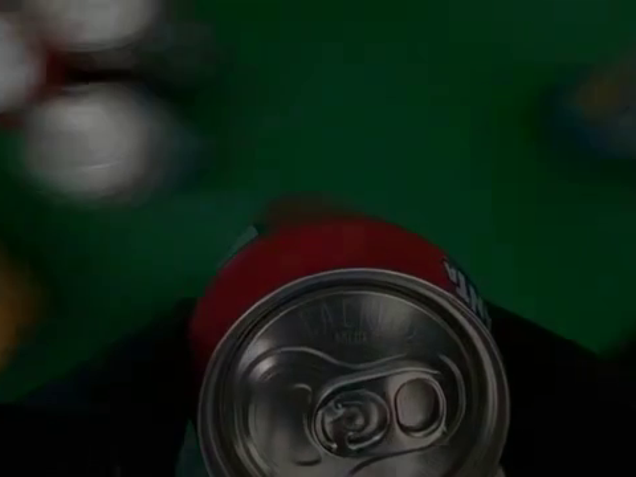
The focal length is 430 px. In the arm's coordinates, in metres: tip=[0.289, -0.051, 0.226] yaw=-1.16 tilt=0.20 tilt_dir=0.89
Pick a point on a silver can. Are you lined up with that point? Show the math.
Silver can: at (354, 390)
Spot straight below the gripper: (321, 313)
Gap right in the picture: about 0.006 m
Gap up in the picture: about -0.001 m
Picture right, in the arm's axes = (cos(yaw), sin(yaw)) = (cos(-1.16), sin(-1.16)) = (0.399, -0.917)
Picture up, in the arm's axes = (-sin(yaw), cos(yaw)) = (0.917, 0.399)
Move = gap right * picture right + gap up * picture up = 0.006 * (0.399, -0.917) + (-0.001) * (0.917, 0.399) = (0.001, -0.006) m
New position = tip + move = (0.289, -0.051) + (0.001, -0.006) = (0.290, -0.057) m
Distance to move = sqrt(0.001^2 + (-0.006)^2) = 0.006 m
Lined up (within 0.02 m)? 0.006 < 0.02, so yes
